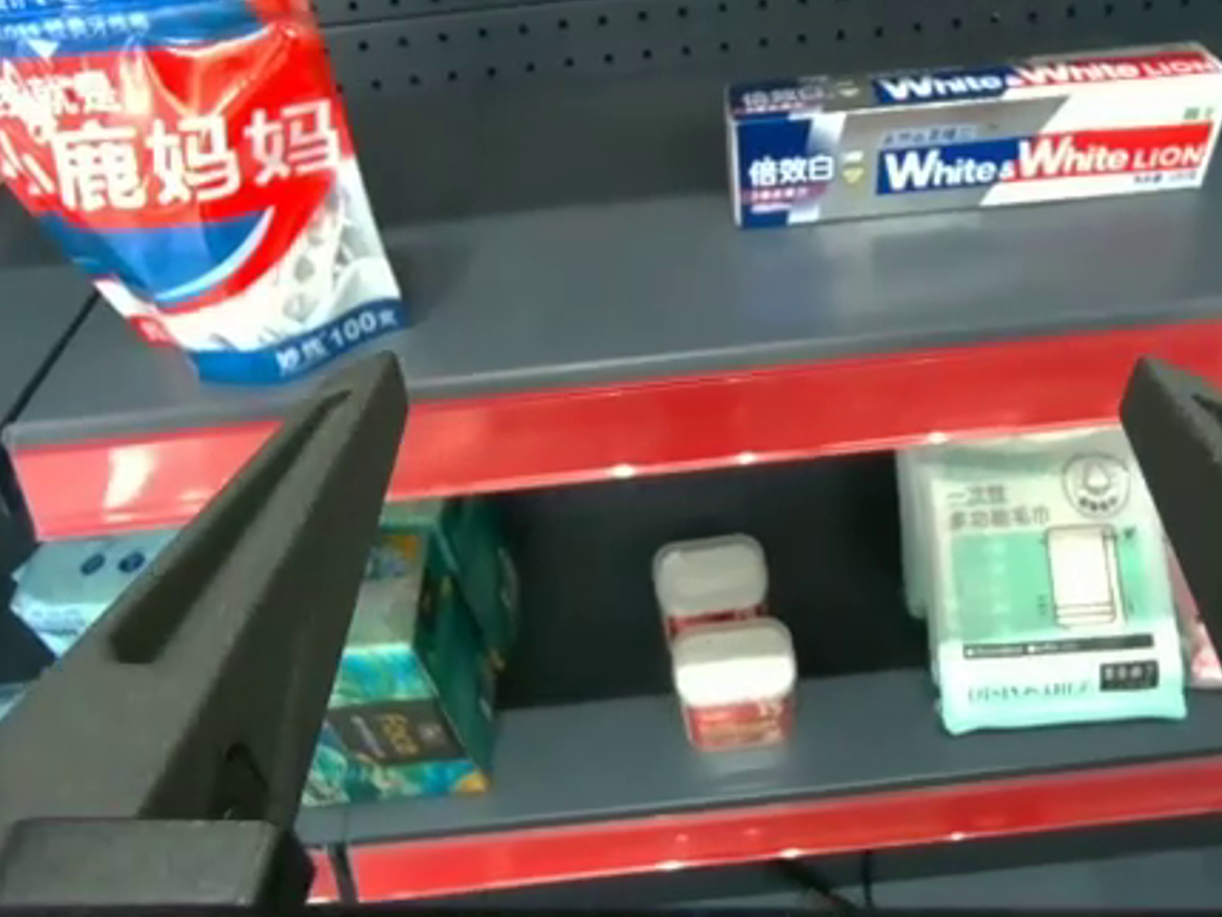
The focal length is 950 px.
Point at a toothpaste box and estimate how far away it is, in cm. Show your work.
Position in the image: (1063, 126)
Edges: (977, 69), (990, 203)
Size in the image = sqrt((990 - 977)**2 + (203 - 69)**2) = 135 px
Physical size ~ 6.0 cm
Distance = focal length * physical size / size in the image = 950 * 6.0 / 135 = 42.2 cm
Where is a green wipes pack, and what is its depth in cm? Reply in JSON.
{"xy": [1052, 608], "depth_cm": 68.2}
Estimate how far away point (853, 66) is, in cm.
60.8
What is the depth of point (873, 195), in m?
0.44
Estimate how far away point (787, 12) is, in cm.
58.9
